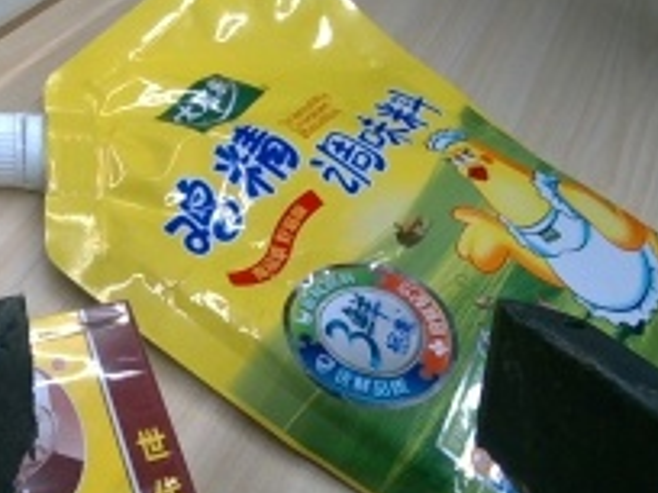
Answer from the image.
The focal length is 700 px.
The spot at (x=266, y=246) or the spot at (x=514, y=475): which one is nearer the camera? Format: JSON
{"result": "spot at (x=514, y=475)"}
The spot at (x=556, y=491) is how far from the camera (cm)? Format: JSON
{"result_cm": 9.1}
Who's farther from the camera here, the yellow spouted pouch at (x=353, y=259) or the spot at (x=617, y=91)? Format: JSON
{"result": "spot at (x=617, y=91)"}
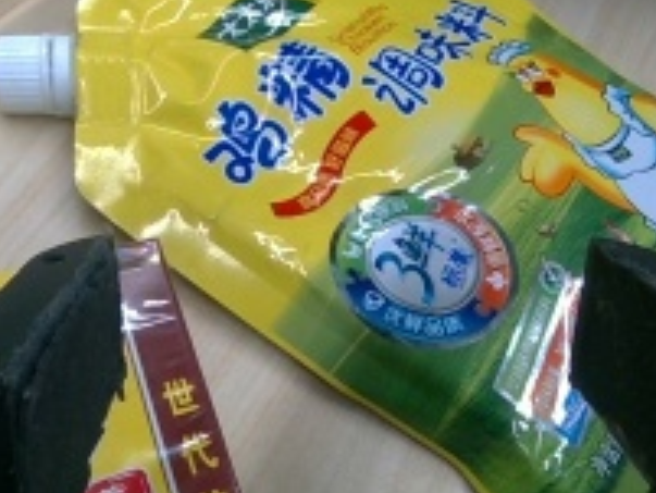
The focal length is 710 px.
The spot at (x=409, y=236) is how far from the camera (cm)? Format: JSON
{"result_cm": 16.8}
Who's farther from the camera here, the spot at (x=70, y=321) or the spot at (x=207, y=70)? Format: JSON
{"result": "spot at (x=207, y=70)"}
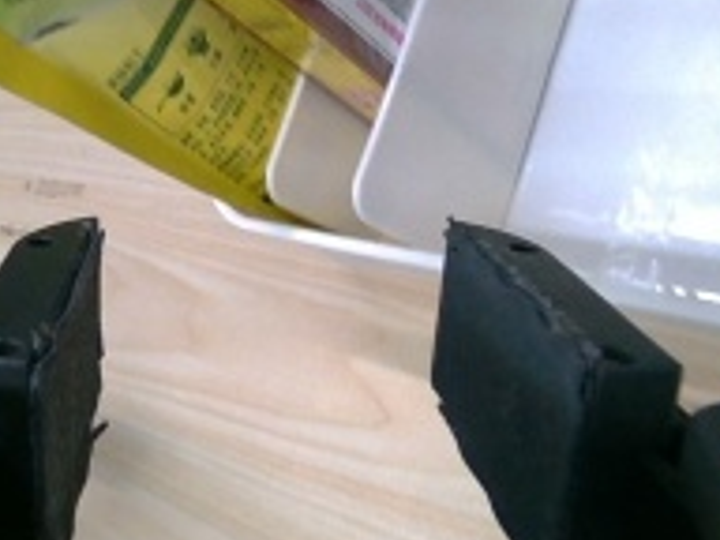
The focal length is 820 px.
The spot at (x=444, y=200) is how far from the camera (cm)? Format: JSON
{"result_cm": 19.7}
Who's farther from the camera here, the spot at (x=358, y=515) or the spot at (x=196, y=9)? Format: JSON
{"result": "spot at (x=358, y=515)"}
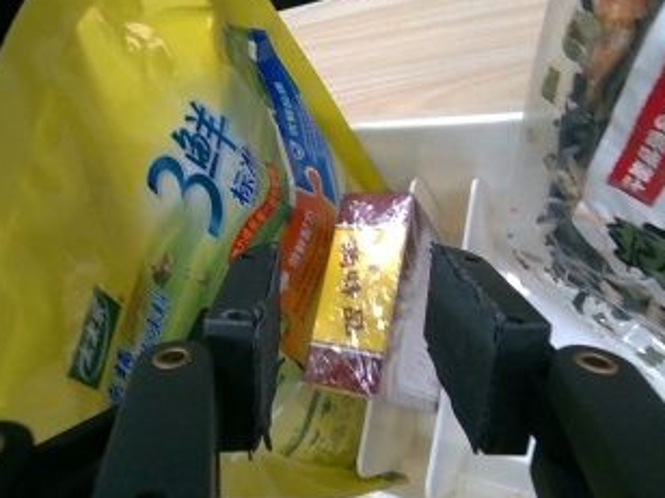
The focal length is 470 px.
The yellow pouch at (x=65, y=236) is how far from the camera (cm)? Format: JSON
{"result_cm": 8.2}
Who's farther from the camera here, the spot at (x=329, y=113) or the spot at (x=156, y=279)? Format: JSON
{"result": "spot at (x=329, y=113)"}
